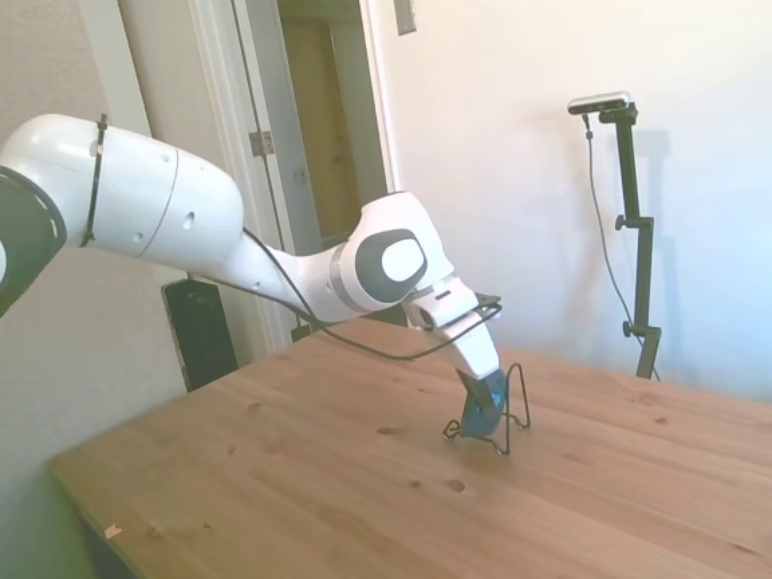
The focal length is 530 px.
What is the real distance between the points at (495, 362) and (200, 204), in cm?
38.1
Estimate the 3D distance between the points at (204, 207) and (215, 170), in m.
0.043
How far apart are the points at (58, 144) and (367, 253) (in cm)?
30.6
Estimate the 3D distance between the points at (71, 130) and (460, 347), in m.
0.443
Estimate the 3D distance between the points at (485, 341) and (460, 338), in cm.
3.2
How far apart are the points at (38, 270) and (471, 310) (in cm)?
43.9
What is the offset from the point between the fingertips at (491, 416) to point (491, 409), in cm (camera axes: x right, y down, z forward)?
-0.1, -1.3, -1.1
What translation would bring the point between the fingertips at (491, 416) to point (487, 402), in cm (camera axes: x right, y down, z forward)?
-0.7, -2.3, -1.5
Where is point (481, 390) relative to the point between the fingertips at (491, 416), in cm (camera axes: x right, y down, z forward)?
-1.6, -4.2, -2.1
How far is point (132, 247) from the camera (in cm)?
45.1
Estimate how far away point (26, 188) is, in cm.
36.9
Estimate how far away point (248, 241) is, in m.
0.617
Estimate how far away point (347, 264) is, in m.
0.610
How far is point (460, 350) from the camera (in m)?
0.639
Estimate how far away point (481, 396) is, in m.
0.732
